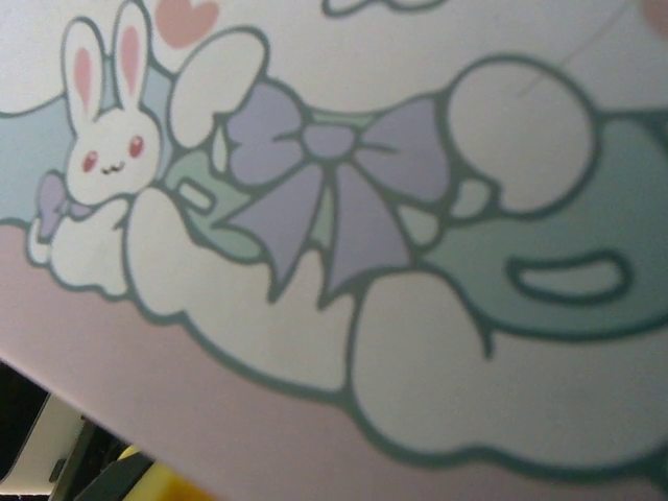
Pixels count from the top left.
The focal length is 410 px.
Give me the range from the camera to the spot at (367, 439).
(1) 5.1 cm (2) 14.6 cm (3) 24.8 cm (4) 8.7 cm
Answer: (1) 5.1 cm
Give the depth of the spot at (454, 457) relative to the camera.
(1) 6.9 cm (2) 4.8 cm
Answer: (2) 4.8 cm
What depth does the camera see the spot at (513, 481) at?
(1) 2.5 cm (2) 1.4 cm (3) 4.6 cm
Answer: (3) 4.6 cm
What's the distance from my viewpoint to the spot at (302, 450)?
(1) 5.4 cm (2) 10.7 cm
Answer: (1) 5.4 cm
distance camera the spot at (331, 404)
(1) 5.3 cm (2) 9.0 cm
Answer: (1) 5.3 cm
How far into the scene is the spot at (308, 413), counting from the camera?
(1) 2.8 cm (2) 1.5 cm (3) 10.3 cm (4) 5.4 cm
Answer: (4) 5.4 cm
